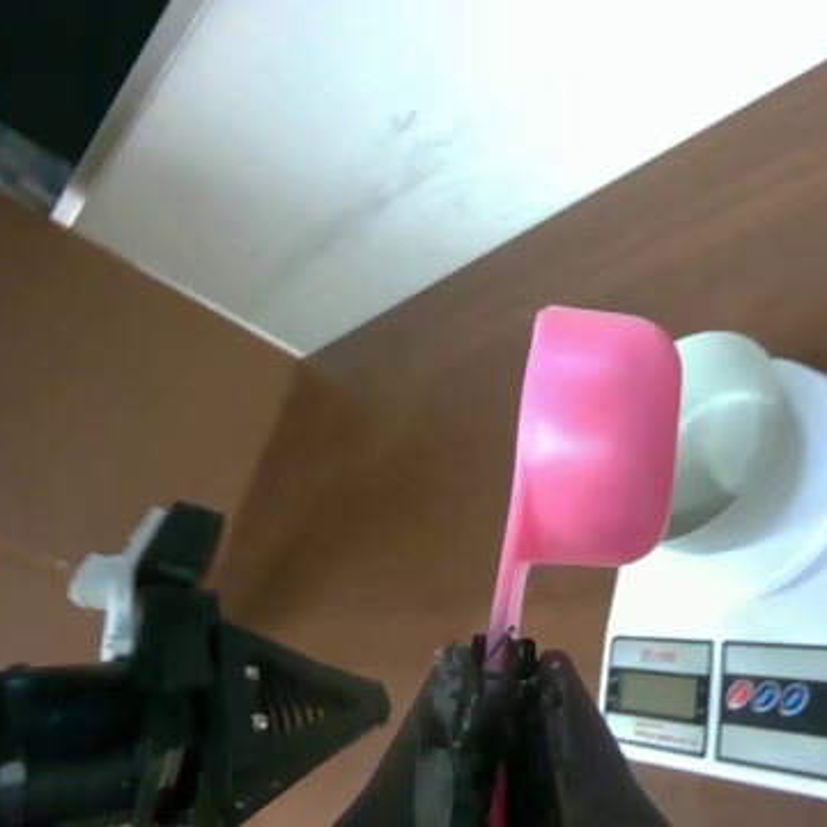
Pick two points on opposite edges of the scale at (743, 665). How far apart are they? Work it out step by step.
Real size ≈ 20.7 cm
Edge pixels: (728, 779), (810, 369)
Size in the image = √((810 − 728)² + (779 − 369)²) = 418 px
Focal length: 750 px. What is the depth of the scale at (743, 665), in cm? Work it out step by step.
Depth = focal length × real size / size in the image = 750 × 20.7 / 418 = 37.1 cm
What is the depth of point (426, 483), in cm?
71.4
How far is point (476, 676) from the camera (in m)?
0.082
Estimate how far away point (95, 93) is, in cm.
93.7
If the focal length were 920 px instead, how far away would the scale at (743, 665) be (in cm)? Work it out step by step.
Depth = focal length × real size / size in the image = 920 × 20.7 / 418 = 45.6 cm
